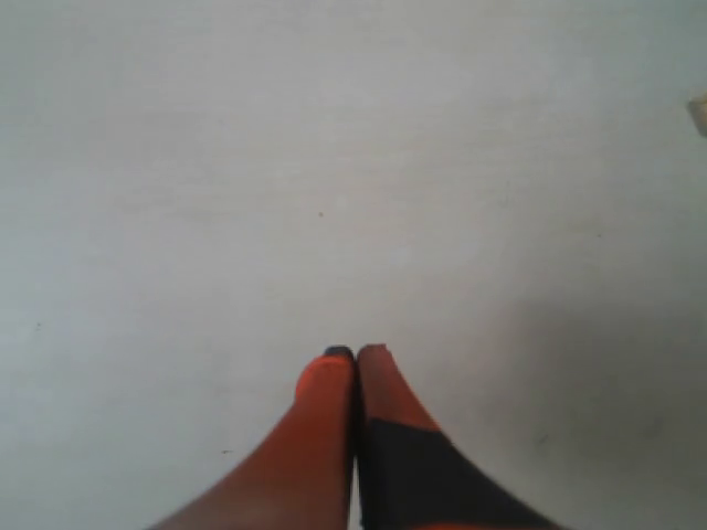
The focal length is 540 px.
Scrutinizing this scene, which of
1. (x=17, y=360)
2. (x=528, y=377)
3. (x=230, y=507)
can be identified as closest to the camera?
(x=230, y=507)

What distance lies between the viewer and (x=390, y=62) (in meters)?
0.242

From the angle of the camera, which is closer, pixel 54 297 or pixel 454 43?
pixel 54 297

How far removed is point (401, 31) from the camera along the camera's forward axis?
0.803ft

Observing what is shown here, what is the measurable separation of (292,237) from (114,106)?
0.090 meters

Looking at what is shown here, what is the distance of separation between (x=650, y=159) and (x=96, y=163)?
0.240m

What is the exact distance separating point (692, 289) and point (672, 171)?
5.4cm

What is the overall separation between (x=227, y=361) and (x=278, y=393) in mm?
24

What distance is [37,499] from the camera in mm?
202

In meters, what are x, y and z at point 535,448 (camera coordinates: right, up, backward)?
(0.077, -0.088, -0.230)

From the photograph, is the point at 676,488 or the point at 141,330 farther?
the point at 676,488

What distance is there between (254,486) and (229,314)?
15.7 cm

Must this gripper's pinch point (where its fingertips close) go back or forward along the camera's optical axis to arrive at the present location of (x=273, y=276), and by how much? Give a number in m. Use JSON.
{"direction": "forward", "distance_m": 0.104}

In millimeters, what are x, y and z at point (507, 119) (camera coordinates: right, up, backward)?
(70, 54, -246)

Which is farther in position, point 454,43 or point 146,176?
point 454,43

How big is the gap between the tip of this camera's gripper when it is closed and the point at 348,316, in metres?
0.106

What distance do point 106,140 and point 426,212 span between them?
0.135 meters

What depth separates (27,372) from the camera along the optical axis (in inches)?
8.13

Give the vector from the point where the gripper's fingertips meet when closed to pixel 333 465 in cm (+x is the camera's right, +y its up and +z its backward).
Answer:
(-0.4, 0.2, 4.7)

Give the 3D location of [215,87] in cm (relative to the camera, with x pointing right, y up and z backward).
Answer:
(-5.7, 6.4, -23.0)

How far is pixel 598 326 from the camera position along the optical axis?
9.42 inches

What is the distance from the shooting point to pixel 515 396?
0.760 feet

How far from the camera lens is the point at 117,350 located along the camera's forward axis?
0.212 m

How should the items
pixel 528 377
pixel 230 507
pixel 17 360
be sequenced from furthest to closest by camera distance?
pixel 528 377
pixel 17 360
pixel 230 507

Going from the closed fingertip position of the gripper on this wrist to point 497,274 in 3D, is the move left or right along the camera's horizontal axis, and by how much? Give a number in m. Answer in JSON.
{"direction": "right", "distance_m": 0.061}

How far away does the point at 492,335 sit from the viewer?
233 mm

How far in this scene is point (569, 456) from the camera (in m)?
0.232
